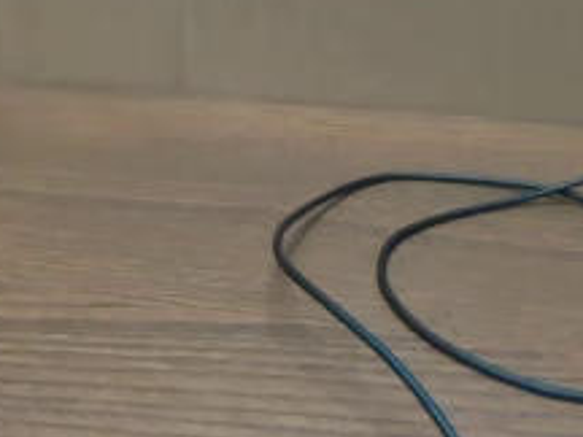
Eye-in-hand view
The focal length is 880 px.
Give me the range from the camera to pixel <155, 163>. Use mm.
553
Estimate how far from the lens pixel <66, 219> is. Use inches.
19.4
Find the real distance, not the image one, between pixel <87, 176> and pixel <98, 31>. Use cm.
15.1
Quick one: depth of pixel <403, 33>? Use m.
0.602
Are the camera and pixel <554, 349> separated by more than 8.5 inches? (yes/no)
yes
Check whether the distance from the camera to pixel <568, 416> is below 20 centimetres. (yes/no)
no
